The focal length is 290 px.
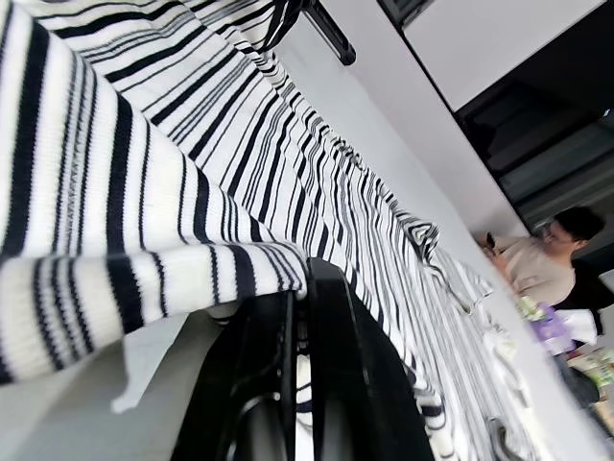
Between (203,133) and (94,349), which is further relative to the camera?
(203,133)

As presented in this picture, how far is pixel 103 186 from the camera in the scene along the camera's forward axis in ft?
0.267

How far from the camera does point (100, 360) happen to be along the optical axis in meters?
0.072

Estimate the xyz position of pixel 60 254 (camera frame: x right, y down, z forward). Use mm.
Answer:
(-64, 2, 77)

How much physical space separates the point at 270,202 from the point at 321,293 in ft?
0.325

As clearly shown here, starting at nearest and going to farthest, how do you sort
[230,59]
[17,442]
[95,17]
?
[17,442], [95,17], [230,59]

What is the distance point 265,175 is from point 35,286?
121 millimetres

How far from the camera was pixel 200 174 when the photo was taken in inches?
4.32

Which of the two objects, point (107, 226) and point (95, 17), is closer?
point (107, 226)

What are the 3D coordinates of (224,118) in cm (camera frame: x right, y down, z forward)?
(-4.7, -7.4, 16.9)

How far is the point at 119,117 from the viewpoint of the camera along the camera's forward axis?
0.091m

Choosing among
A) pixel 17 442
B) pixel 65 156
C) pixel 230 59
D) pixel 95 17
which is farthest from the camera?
pixel 230 59

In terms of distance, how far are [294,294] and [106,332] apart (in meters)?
0.048

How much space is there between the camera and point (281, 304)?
0.220 feet

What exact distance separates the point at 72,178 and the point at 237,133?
10.6 centimetres

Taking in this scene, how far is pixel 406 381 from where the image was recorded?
0.200 feet

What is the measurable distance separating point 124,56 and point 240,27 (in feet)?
0.503

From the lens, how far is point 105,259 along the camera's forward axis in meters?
0.077

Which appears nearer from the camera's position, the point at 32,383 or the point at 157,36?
the point at 32,383

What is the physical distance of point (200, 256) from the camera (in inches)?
2.92

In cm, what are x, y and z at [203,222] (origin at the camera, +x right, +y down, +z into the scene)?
(-3.4, -0.8, 9.6)

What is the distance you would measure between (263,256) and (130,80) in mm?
109

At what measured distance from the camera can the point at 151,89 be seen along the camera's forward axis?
0.133m
